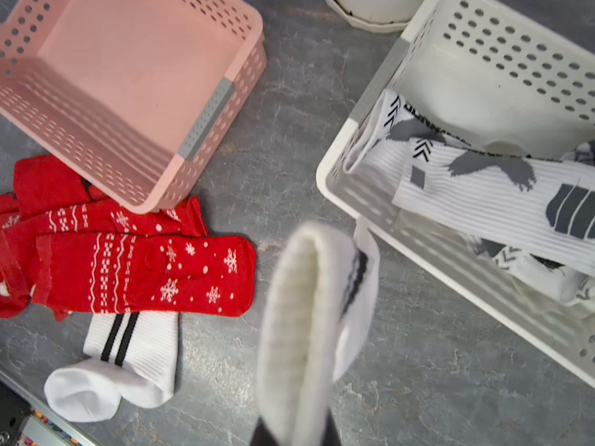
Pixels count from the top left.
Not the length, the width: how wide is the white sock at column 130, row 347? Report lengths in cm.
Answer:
12.3
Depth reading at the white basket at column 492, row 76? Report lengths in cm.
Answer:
36.7
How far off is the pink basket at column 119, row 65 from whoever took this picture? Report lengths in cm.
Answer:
42.3
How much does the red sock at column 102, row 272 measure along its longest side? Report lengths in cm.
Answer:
23.2
